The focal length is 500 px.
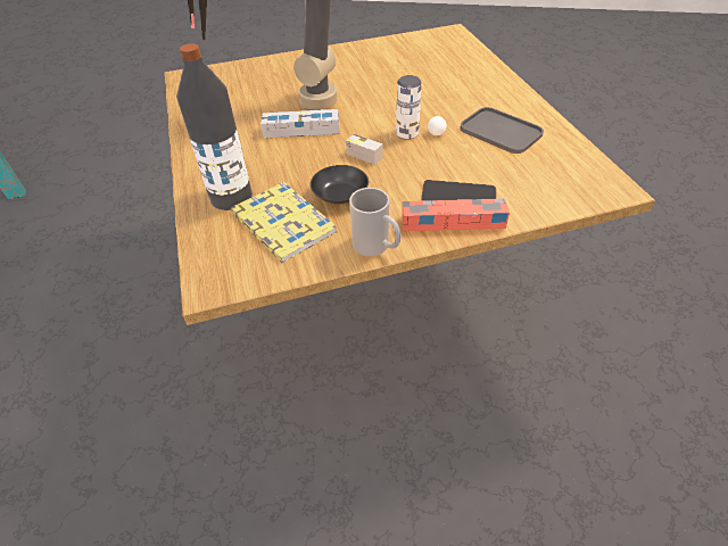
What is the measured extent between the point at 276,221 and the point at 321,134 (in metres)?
0.325

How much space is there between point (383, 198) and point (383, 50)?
0.801 meters

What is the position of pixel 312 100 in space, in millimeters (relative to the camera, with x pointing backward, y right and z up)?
(-1253, -129, 429)

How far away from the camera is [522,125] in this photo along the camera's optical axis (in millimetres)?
1197

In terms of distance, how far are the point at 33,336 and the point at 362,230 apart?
4.420 ft

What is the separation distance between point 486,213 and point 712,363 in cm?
105.6

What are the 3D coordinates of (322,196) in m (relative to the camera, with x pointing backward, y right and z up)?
(-1.034, -0.085, 0.158)

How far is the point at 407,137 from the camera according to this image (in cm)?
116.8

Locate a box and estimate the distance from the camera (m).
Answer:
(454, 214), 0.938 m

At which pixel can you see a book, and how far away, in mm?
(283,221), 977 mm

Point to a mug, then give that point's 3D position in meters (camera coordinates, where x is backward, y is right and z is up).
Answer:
[371,223], at (-0.866, 0.013, 0.085)

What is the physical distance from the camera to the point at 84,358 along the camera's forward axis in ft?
5.165

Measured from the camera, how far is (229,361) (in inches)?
61.21

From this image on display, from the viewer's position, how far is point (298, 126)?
3.871 feet

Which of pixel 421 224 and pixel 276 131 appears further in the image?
pixel 276 131

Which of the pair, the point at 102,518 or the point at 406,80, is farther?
the point at 102,518

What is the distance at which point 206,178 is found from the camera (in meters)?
0.974

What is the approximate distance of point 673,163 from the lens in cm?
216.5

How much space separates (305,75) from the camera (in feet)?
4.001

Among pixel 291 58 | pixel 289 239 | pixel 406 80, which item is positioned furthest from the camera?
pixel 291 58
